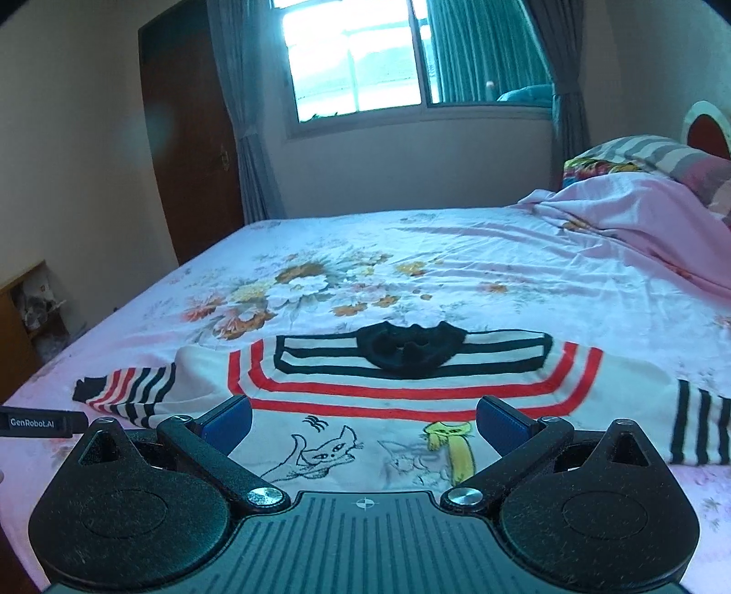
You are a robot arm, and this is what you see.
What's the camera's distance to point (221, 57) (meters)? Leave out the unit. 1.55
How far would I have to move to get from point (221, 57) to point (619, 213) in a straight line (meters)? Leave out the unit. 2.25
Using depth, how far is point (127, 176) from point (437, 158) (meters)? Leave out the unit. 2.30
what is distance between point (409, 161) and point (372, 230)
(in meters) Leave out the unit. 0.99
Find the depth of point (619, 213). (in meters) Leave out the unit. 0.63
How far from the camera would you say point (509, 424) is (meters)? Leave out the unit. 0.10
